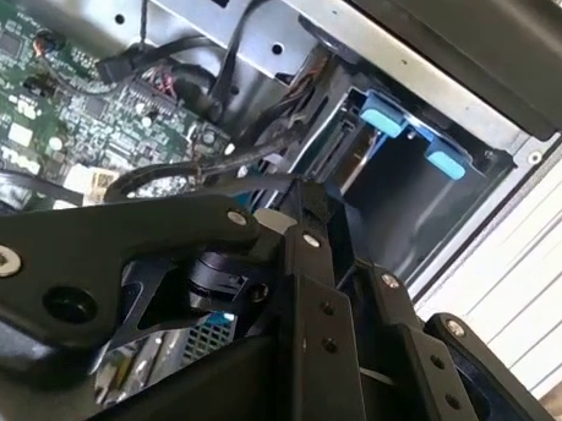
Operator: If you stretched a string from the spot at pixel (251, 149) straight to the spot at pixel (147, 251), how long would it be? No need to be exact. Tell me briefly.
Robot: 13 cm or so.
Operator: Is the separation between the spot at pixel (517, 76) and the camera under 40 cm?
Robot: Yes
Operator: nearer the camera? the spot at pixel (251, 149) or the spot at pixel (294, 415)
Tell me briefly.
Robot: The spot at pixel (294, 415).
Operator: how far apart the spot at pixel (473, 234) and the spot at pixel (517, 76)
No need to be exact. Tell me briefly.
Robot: Somewhere around 6 cm.
